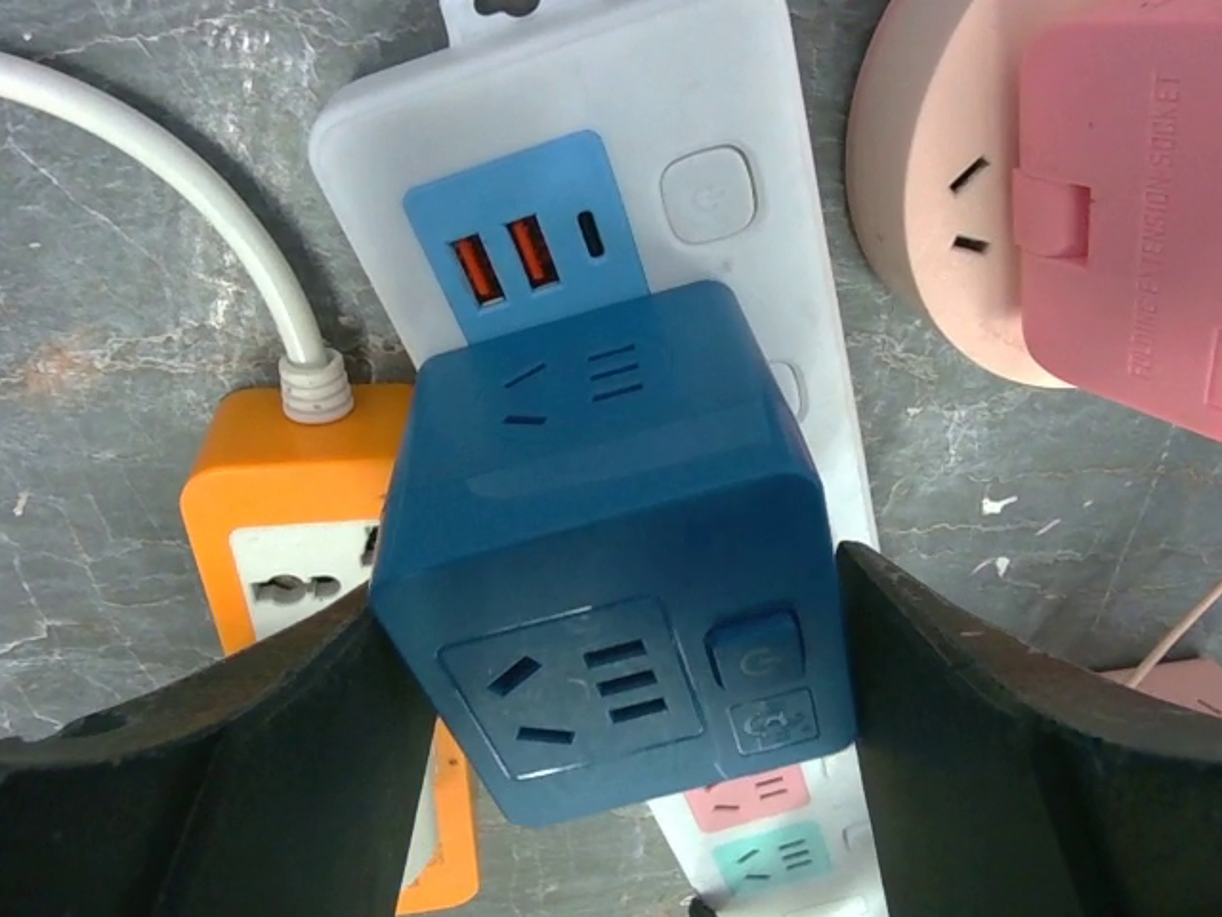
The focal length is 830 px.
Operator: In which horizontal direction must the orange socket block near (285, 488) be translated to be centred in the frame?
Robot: Right
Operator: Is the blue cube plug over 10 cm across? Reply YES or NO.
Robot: NO
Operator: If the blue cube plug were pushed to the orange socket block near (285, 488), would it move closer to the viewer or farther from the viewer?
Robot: Farther
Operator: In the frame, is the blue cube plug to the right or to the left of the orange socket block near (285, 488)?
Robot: Right
